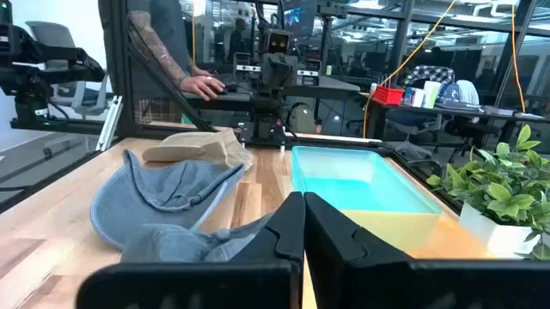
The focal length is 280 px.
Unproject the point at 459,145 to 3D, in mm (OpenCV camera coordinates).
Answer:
(1739, -96, 2659)

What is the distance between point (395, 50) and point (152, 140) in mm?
2754

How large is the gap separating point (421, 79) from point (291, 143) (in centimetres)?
215.9

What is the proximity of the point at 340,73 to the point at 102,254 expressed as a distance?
2900mm

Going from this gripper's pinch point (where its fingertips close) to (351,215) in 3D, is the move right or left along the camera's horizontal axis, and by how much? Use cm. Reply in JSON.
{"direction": "right", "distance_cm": 8.0}

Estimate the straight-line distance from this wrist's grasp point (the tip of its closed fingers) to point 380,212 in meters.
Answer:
0.273

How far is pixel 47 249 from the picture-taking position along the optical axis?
0.327 meters

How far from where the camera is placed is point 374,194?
54.7cm

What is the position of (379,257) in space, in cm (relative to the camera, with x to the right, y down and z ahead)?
(2.1, 2.1, 5.8)

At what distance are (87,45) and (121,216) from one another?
108.67 inches

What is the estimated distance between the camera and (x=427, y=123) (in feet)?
8.310

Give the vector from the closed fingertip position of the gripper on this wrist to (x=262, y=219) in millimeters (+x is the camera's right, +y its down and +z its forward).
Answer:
(-29, 57, 220)

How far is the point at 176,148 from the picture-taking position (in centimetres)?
54.4

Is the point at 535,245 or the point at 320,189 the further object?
the point at 320,189

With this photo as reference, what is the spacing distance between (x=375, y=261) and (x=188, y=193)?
427mm

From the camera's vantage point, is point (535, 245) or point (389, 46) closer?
point (535, 245)

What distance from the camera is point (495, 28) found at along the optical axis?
2839 millimetres

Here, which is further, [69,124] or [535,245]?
[69,124]

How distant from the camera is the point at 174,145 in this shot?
54.5cm

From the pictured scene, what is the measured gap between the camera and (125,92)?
68.2cm

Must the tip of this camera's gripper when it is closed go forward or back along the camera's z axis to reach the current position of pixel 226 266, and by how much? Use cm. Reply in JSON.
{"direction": "back", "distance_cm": 7.4}

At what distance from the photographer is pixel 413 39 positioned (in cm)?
289.9

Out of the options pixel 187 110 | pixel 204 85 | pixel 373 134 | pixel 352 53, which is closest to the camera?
pixel 187 110

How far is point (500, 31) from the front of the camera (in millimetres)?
2838

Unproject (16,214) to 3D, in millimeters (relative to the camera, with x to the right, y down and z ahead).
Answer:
(-362, 81, 383)

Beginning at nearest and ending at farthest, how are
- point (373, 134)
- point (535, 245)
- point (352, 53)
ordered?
point (535, 245) < point (373, 134) < point (352, 53)

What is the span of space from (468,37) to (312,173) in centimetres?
326.4
